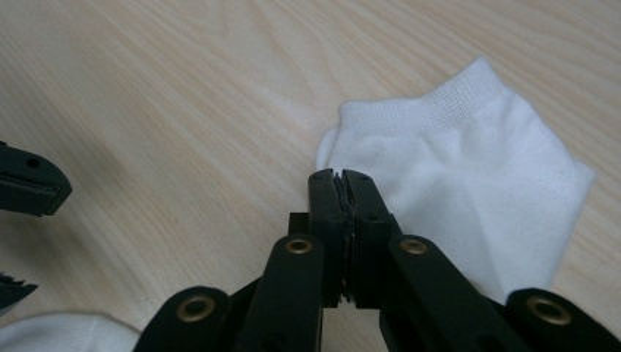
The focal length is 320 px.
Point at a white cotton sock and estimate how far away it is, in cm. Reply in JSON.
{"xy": [484, 184], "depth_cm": 10.8}
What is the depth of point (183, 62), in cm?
14.5
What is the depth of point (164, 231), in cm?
11.9
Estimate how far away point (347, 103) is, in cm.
14.0
